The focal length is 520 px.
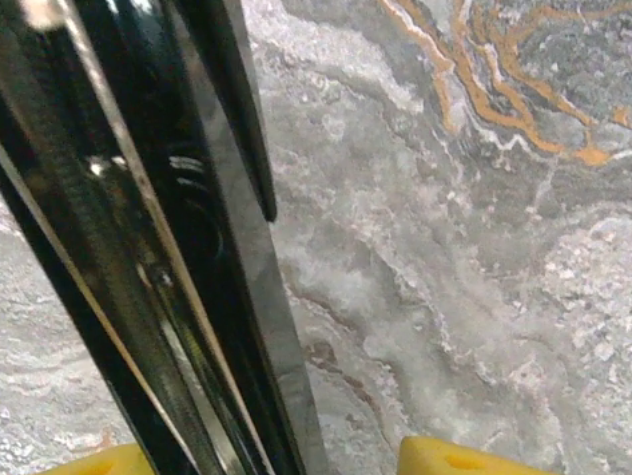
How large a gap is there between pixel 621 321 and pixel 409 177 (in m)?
0.06

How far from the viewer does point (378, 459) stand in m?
0.13

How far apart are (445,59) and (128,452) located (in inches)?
4.39

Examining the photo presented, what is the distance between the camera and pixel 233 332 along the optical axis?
0.238ft

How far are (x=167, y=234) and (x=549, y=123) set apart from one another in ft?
0.33

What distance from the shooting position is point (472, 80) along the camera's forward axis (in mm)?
130

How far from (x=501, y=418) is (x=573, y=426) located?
0.051 feet

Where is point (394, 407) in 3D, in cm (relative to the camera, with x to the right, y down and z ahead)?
(1.9, 4.2, 12.7)

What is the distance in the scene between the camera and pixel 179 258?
0.216 feet

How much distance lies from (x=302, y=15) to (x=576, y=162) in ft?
0.25

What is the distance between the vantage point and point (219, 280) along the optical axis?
0.07 metres

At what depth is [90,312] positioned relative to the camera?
2.57 inches

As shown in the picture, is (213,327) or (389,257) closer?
(213,327)

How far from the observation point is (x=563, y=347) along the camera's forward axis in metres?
0.12

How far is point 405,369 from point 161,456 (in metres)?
0.07

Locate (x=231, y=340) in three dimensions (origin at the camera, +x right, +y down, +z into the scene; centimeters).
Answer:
(-1.2, 1.5, 7.3)

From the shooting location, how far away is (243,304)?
7.2cm

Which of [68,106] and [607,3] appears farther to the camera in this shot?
[607,3]

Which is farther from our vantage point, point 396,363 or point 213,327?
point 396,363

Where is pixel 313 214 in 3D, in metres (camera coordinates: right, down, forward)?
(-0.001, -0.006, 0.133)

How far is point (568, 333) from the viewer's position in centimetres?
12.3
